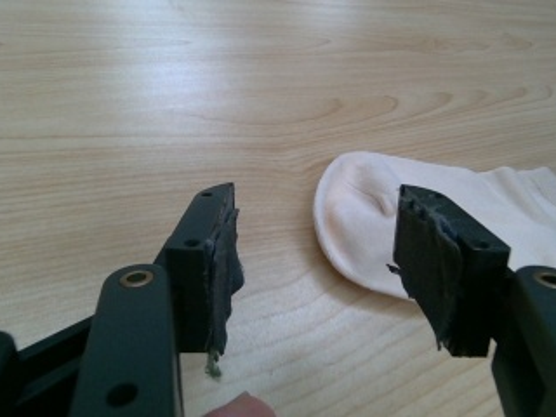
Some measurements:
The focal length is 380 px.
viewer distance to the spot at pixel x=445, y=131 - 231 millimeters.
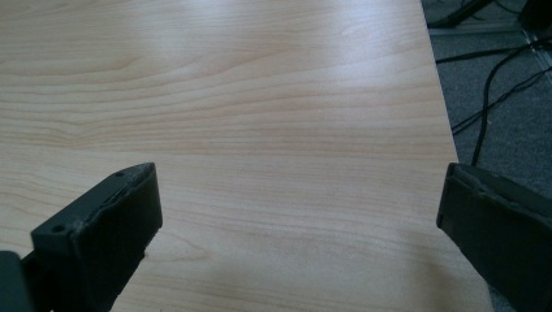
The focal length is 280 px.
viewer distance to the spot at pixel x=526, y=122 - 865 millimeters.
